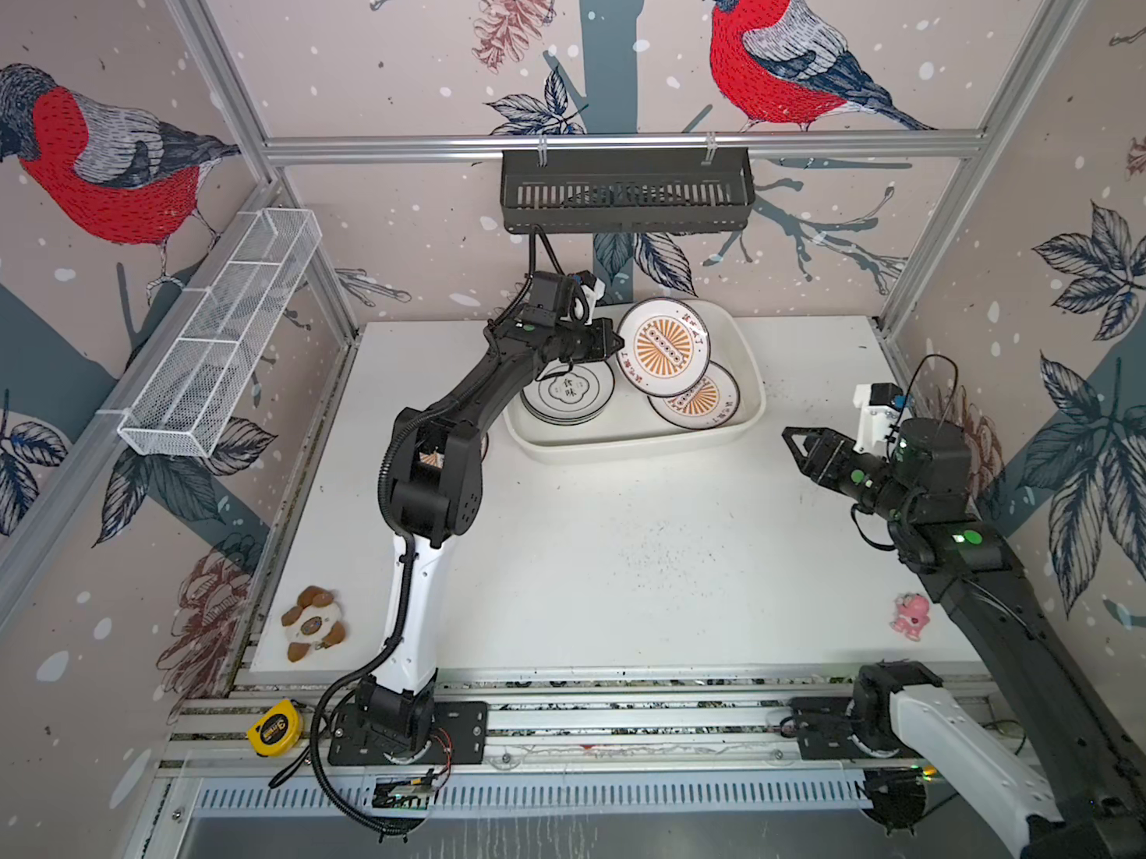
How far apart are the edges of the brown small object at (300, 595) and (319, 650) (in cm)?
8.8
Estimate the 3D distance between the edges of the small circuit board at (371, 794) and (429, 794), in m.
0.078
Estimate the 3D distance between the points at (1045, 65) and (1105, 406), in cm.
50.5
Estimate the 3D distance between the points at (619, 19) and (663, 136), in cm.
18.7
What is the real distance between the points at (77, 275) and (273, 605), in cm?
52.8
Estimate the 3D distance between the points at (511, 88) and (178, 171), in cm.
49.4
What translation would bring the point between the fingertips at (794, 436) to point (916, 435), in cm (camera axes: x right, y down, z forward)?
5.5, -2.2, -19.5
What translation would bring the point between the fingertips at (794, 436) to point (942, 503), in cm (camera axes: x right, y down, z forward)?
7.7, 4.7, -20.2
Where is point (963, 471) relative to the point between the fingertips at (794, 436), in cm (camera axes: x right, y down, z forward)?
8.9, 1.2, -21.6
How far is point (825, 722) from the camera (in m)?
0.749
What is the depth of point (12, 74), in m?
0.571
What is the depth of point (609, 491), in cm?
98.0
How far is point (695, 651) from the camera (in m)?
0.820
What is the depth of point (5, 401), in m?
0.557
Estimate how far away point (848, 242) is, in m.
1.124
